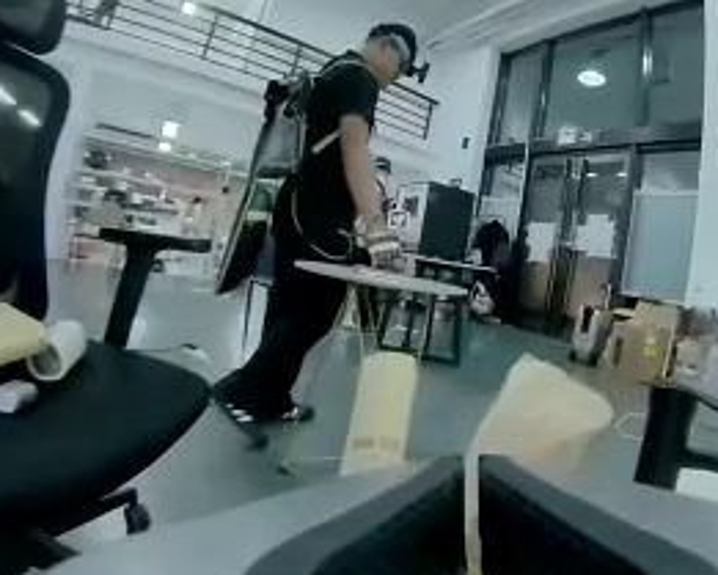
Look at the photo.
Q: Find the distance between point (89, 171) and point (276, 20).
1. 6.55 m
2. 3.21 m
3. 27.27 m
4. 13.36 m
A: 2. 3.21 m
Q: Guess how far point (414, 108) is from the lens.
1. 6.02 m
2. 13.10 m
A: 1. 6.02 m
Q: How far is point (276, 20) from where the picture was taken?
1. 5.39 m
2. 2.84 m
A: 1. 5.39 m
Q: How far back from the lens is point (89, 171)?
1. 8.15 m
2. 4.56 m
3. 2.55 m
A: 2. 4.56 m
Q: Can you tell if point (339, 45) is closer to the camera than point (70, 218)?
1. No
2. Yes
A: 1. No
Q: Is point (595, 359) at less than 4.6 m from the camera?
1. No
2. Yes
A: 2. Yes
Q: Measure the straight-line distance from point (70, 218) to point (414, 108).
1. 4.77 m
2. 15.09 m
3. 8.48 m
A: 1. 4.77 m
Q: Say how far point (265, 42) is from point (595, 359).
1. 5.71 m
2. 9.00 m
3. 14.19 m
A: 1. 5.71 m
